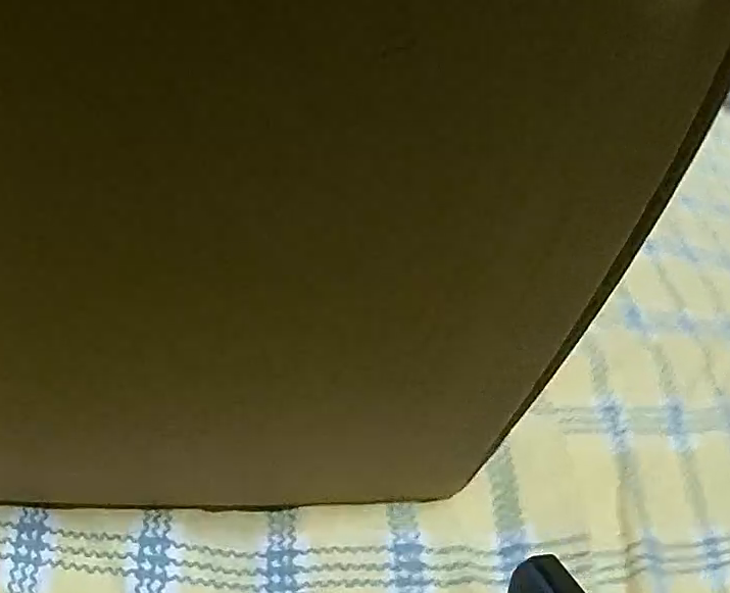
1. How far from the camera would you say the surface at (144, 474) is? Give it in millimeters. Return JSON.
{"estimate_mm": 117}
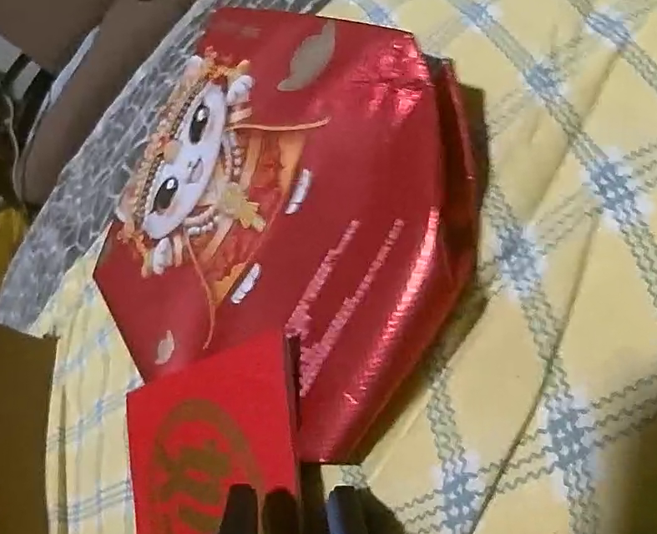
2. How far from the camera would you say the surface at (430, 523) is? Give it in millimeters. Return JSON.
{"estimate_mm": 98}
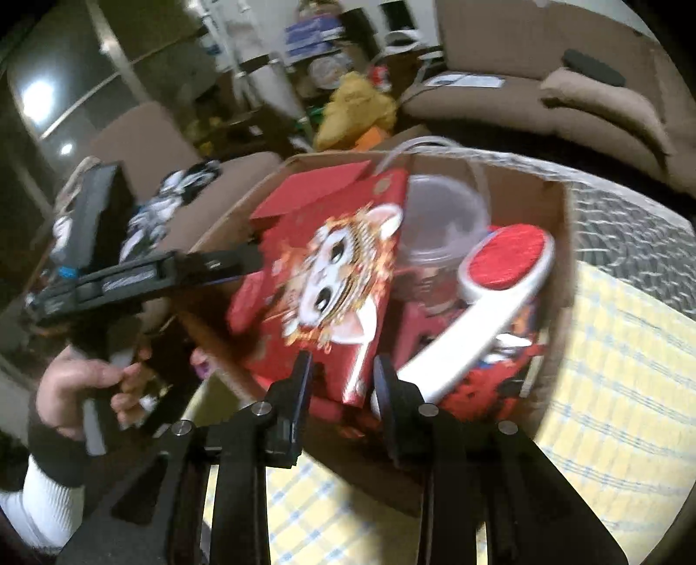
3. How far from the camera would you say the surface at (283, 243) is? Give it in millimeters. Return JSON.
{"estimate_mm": 226}
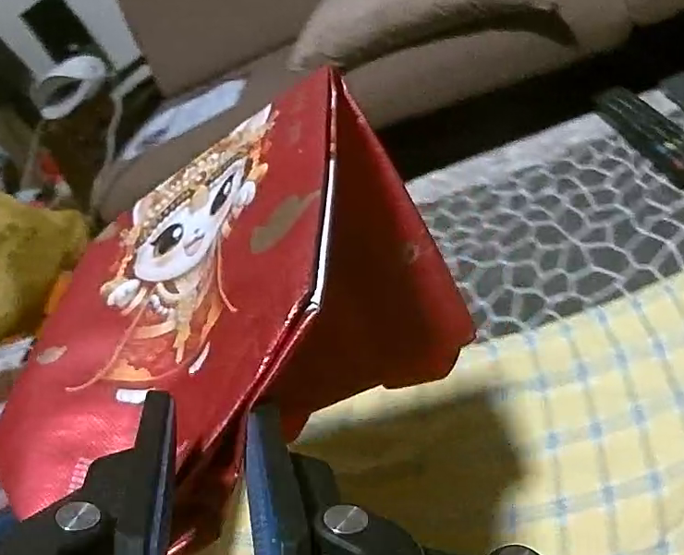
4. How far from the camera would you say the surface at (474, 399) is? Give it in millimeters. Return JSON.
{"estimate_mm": 380}
